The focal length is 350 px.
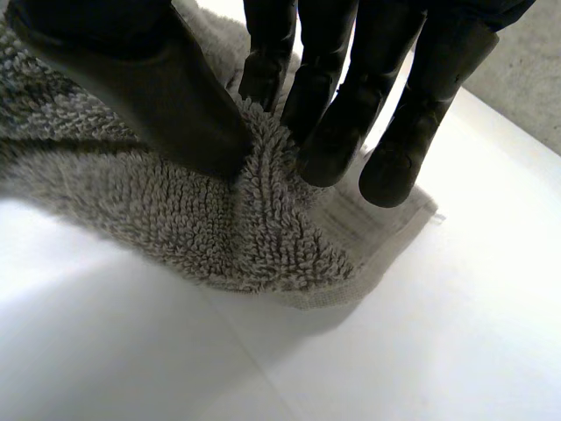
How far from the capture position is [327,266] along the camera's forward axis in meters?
0.140

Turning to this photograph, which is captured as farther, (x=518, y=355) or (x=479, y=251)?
(x=479, y=251)

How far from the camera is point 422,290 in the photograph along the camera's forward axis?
0.170 meters

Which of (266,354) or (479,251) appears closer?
(266,354)

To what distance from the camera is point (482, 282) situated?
0.192 meters

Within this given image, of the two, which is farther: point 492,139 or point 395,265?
point 492,139

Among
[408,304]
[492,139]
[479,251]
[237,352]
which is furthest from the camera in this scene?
[492,139]

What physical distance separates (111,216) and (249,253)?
0.175 ft

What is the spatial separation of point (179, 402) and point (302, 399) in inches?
1.55

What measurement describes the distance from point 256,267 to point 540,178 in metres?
0.371

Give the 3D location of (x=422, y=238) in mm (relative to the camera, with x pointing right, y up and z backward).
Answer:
(84, -18, -198)

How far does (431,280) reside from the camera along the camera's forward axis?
0.177 m

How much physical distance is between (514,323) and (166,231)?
7.11 inches

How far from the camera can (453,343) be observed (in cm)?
15.3

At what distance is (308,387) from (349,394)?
15 mm

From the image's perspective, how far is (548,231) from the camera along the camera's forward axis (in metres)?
0.274

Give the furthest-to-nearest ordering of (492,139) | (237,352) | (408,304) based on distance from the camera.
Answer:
(492,139) > (408,304) > (237,352)

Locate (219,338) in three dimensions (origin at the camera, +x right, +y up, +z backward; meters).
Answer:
(-0.020, -0.045, -0.119)

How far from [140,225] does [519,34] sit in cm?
55.8

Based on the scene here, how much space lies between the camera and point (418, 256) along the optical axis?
186mm

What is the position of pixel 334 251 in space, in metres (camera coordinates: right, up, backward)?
(0.023, -0.018, -0.142)

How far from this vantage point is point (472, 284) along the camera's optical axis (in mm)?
188

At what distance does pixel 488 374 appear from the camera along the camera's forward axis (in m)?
0.149
